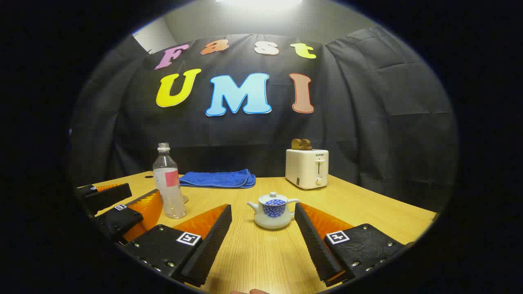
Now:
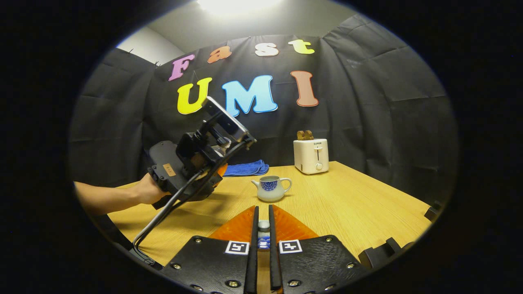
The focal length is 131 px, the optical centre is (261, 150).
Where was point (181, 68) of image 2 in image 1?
[171, 57]
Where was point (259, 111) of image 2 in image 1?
[249, 112]
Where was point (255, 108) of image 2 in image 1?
[246, 108]
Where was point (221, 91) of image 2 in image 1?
[209, 85]
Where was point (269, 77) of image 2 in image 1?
[266, 76]
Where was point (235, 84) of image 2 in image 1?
[225, 79]
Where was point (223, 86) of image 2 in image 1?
[212, 80]
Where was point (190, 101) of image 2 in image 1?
[172, 93]
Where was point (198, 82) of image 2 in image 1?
[185, 73]
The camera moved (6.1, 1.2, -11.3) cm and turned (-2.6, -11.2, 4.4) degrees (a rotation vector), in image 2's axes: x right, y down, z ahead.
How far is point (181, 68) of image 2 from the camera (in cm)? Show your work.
Same point in image 1: (171, 57)
Lens distortion: too large to triangulate
Estimated depth ≈ 79.8 cm
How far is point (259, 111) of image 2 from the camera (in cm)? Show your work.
Same point in image 1: (249, 112)
Lens distortion: too large to triangulate
Estimated depth ≈ 76.4 cm
